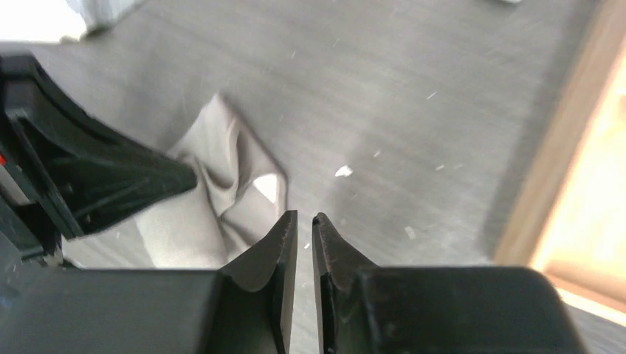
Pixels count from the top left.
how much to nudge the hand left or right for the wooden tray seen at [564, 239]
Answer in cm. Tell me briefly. 16.8 centimetres right or so.
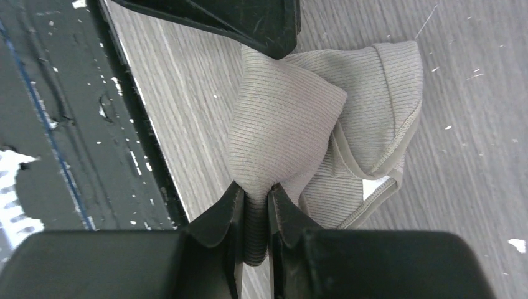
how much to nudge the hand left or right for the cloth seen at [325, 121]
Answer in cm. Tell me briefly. 3.5 centimetres right or so.
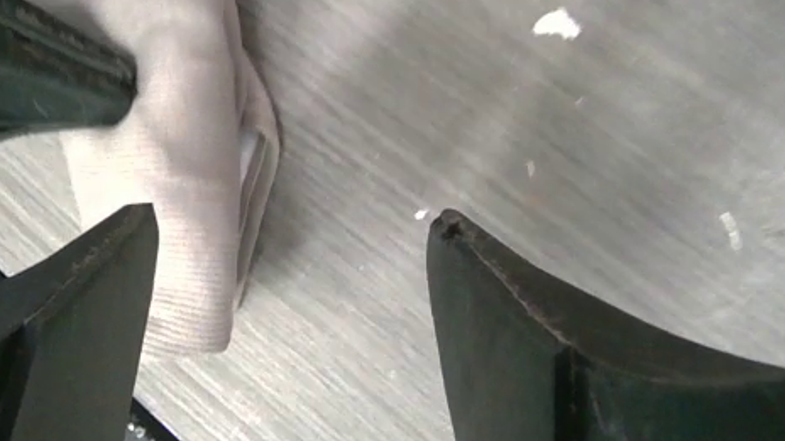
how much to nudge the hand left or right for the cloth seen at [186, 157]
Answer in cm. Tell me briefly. 2.6 centimetres left or so.
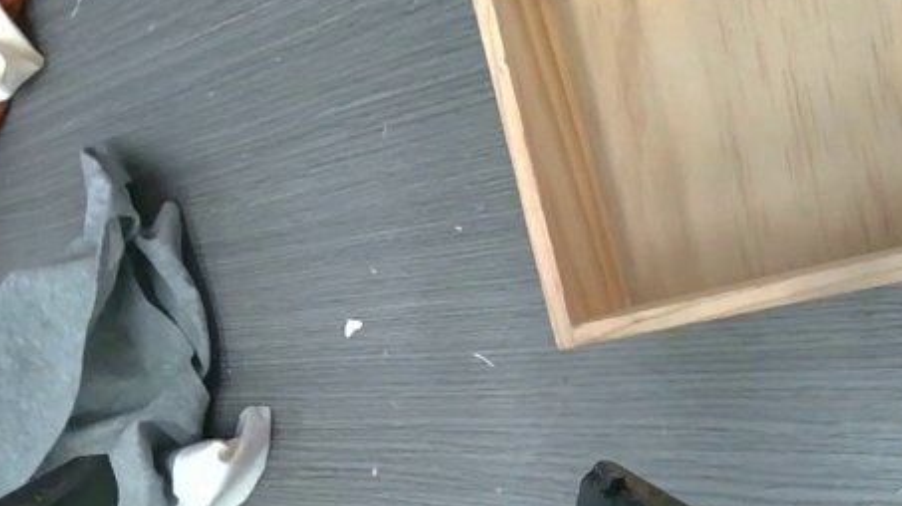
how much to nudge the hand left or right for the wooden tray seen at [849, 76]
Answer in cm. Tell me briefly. 14.0 centimetres right or so.
